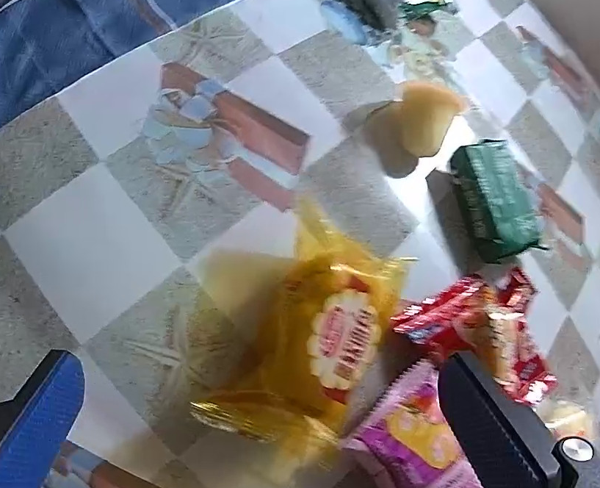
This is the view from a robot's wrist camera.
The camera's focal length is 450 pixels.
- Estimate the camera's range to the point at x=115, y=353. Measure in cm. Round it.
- Approximately 19 centimeters.
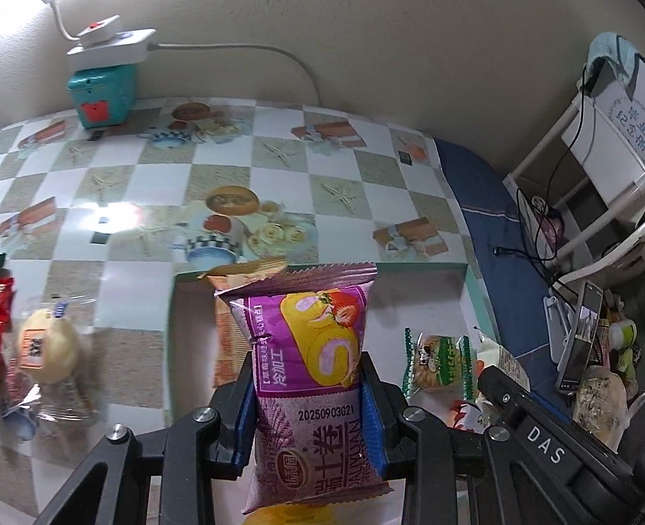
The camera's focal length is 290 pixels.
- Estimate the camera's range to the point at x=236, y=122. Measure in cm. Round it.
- Approximately 34 centimeters.
